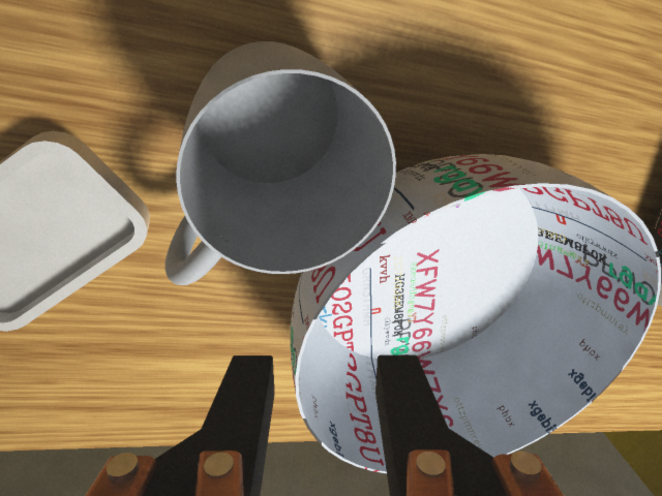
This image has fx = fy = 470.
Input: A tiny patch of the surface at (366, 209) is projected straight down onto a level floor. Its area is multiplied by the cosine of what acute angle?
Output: 89°
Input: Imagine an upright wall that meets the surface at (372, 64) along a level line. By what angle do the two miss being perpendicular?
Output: 0°
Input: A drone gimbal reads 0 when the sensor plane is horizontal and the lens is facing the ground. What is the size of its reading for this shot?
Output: 34°
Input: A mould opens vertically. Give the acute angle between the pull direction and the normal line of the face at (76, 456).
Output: 90°
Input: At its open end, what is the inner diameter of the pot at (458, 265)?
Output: 185 mm
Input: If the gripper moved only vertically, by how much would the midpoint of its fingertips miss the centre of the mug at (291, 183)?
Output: 13 mm
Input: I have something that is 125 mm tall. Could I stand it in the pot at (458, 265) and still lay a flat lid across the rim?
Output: no
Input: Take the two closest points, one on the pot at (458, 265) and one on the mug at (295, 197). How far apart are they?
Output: 5 mm
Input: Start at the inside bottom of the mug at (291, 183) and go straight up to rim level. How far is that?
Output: 75 mm
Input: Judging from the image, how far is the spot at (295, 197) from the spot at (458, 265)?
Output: 121 mm
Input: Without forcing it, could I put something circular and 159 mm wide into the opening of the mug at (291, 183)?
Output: no
